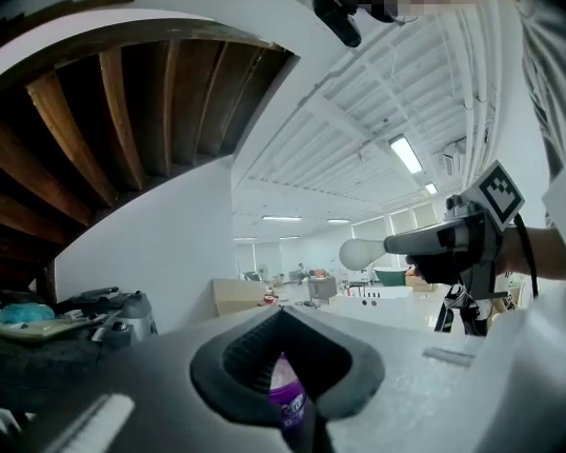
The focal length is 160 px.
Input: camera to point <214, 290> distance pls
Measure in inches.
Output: I'd estimate 51.5 inches.
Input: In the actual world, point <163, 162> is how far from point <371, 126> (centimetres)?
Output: 219.9 centimetres
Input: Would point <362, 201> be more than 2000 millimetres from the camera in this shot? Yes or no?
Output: Yes.
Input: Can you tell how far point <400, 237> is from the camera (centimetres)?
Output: Roughly 18.2 centimetres.
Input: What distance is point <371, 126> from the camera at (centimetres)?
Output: Depth: 159.2 centimetres.
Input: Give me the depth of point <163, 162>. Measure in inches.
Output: Roughly 40.8 inches from the viewpoint.
